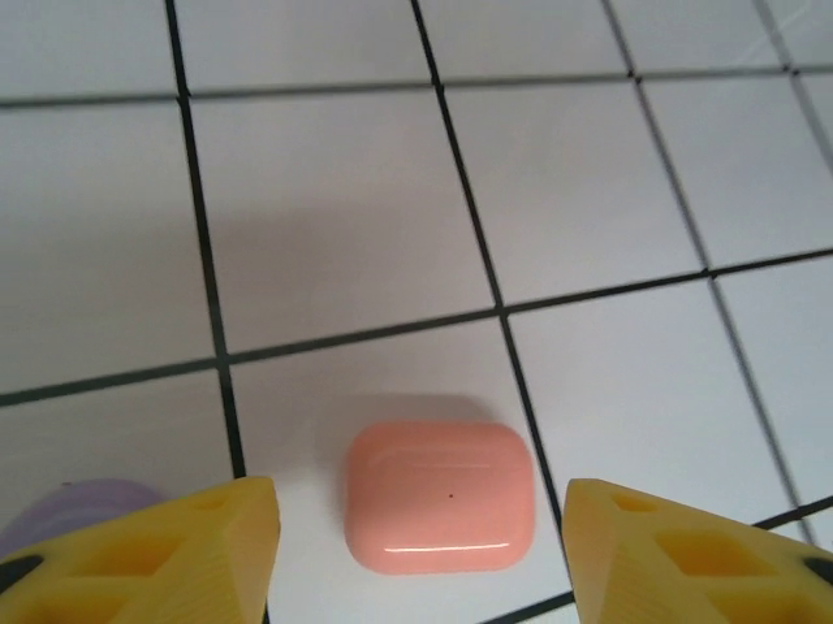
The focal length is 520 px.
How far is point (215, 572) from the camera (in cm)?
7.0
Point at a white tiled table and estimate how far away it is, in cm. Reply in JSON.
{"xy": [339, 221], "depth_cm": 18.8}
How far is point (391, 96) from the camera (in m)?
0.208
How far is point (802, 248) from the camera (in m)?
0.237
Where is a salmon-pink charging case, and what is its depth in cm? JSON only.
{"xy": [440, 494], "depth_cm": 15.1}
